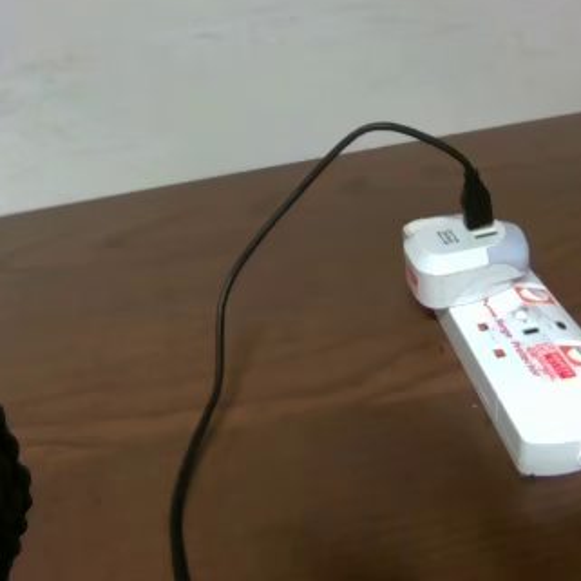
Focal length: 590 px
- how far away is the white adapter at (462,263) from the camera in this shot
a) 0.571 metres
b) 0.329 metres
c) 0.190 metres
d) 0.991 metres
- b)
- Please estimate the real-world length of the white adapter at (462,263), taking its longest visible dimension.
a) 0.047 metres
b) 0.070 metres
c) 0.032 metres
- b)
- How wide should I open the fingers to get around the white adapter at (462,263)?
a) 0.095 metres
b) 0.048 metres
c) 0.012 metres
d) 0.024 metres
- b)
